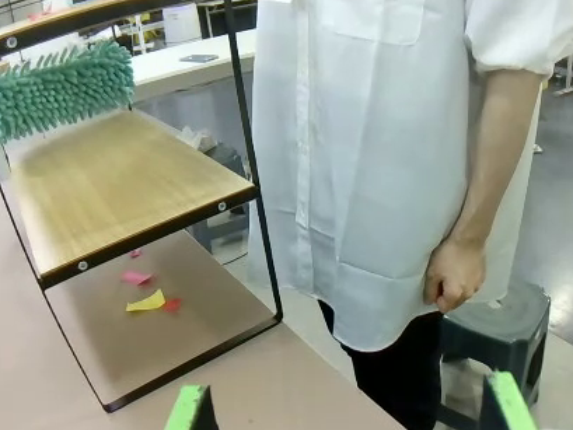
1. For pixel (568, 224) and pixel (369, 165), whose distance to the camera is larger?
A) pixel (568, 224)
B) pixel (369, 165)
A
2. Estimate the camera's range to pixel (503, 331).
A) 1033 millimetres
B) 3905 millimetres
C) 2009 millimetres
D) 531 millimetres
A
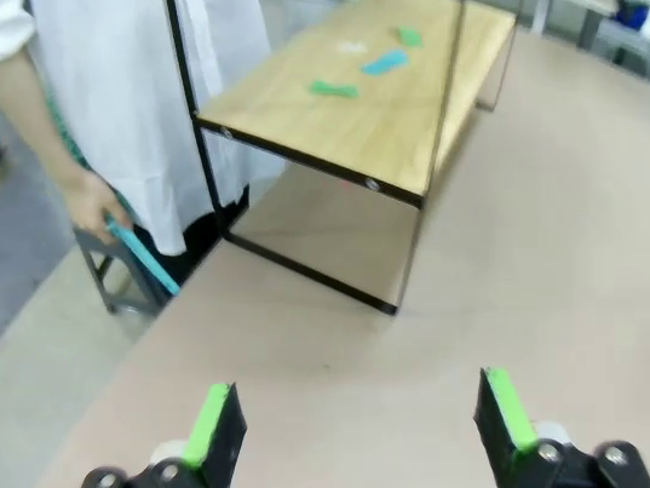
3. For pixel (161, 320) and pixel (407, 184), whose distance to the camera is larger?
A) pixel (161, 320)
B) pixel (407, 184)
A
4. Estimate the camera's range to pixel (92, 407).
A) 211 millimetres
B) 352 millimetres
C) 127 millimetres
B
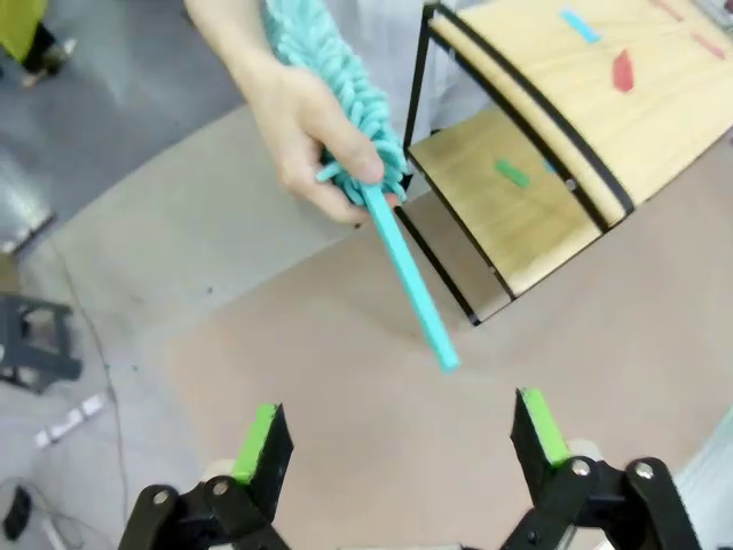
5. For pixel (108, 315) and pixel (677, 207), whose distance to the camera is larger?
A) pixel (108, 315)
B) pixel (677, 207)
A
6. Estimate the camera's range to pixel (181, 34).
A) 8751 millimetres
B) 3045 millimetres
C) 5162 millimetres
D) 1796 millimetres
D
